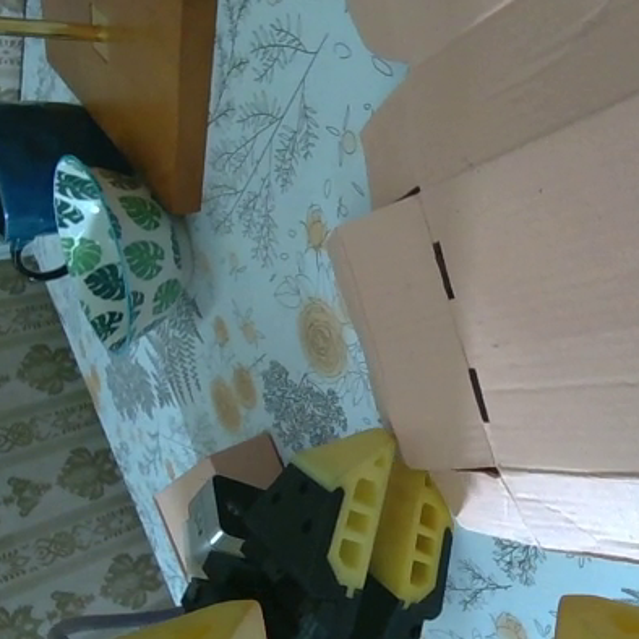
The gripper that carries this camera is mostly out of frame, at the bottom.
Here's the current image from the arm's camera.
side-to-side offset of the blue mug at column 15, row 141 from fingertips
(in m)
left: 0.241
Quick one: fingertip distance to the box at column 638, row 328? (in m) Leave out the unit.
0.111
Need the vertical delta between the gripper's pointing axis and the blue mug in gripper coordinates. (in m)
up: 0.046
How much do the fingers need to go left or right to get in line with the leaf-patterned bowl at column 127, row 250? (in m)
left: 0.152
